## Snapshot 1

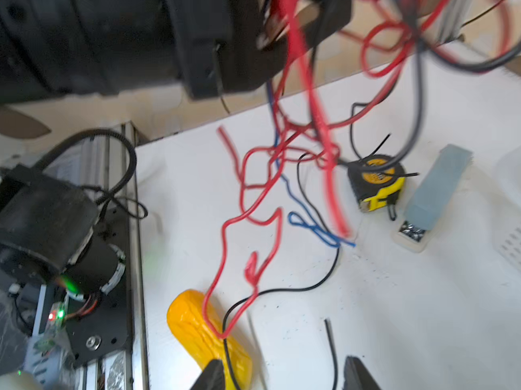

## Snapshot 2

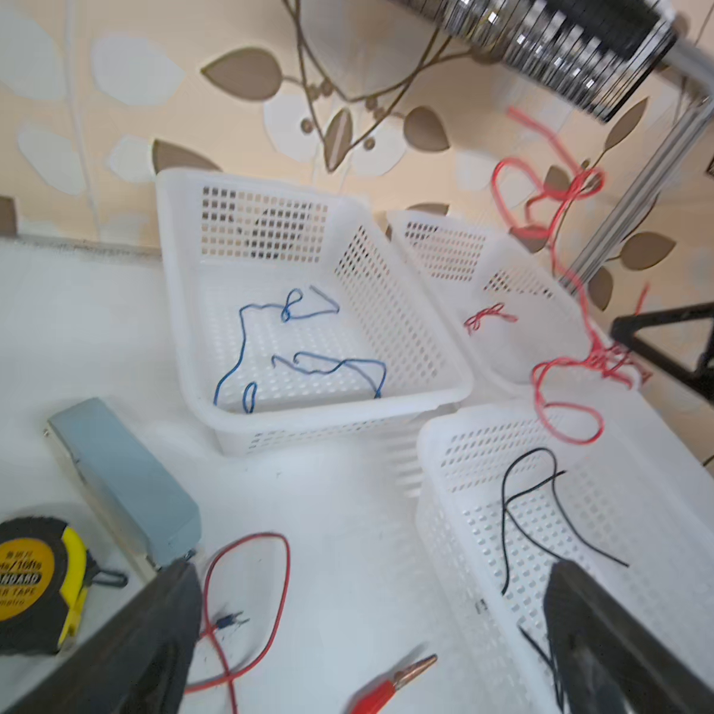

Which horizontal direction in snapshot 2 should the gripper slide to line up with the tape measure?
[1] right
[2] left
2

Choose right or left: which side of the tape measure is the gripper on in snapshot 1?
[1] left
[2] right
1

